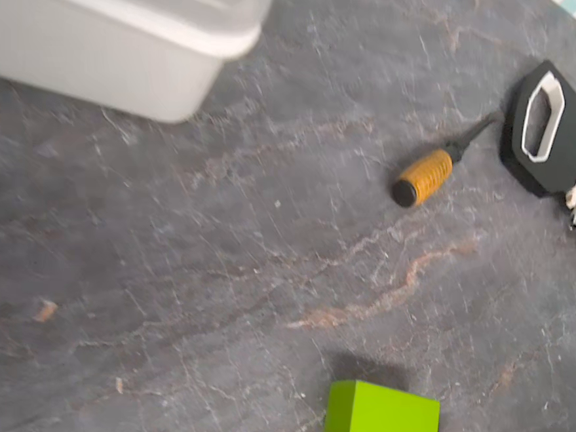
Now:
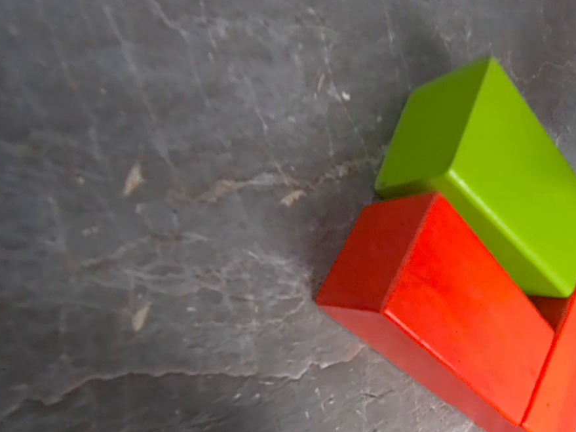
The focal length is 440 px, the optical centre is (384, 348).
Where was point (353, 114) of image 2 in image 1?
[307, 401]
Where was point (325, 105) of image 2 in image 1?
[293, 403]
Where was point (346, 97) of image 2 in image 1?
[303, 395]
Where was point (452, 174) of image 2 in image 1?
out of view
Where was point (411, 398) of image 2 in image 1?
out of view
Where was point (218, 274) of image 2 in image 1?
out of view
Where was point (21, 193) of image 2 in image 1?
out of view
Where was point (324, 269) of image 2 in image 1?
out of view
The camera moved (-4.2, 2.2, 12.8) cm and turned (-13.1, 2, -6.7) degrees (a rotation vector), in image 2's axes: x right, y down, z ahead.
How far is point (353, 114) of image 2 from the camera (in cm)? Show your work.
Match in image 1: (307, 401)
Lens distortion: small, but non-square pixels can throw off triangulation
Estimated depth: about 11.1 cm
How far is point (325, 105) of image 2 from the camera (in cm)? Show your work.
Match in image 1: (293, 403)
Lens distortion: small, but non-square pixels can throw off triangulation
Estimated depth: about 10.6 cm
